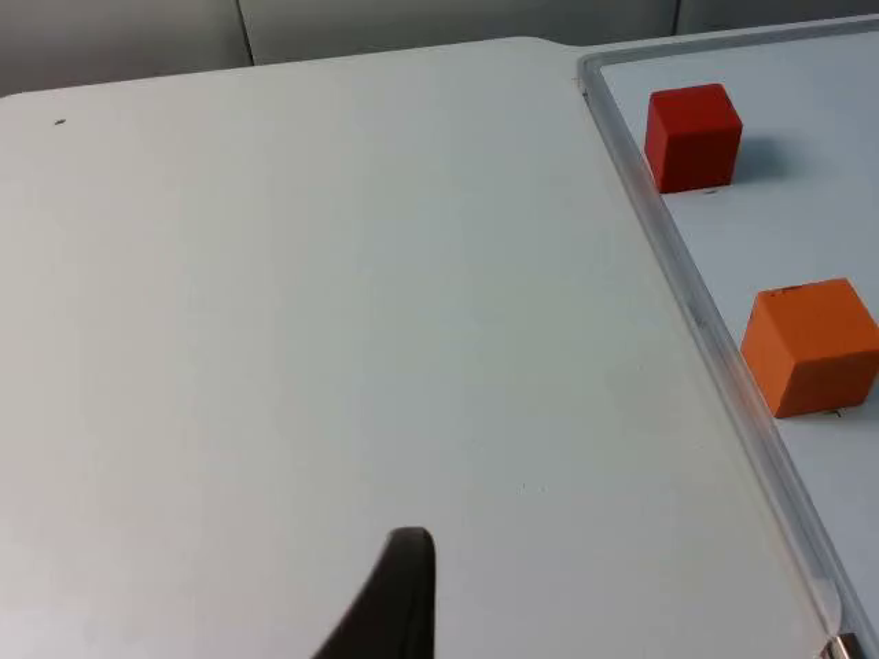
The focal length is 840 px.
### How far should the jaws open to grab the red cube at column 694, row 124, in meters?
Around 0.063 meters across.

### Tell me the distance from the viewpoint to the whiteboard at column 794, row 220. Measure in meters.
About 0.560 meters from the camera.

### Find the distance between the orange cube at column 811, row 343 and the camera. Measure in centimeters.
Somewhere near 42.7 centimeters.

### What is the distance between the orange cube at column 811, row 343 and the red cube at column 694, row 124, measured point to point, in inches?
Straight line: 7.5 inches.

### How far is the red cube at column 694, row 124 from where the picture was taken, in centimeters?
Looks like 55.1 centimeters.

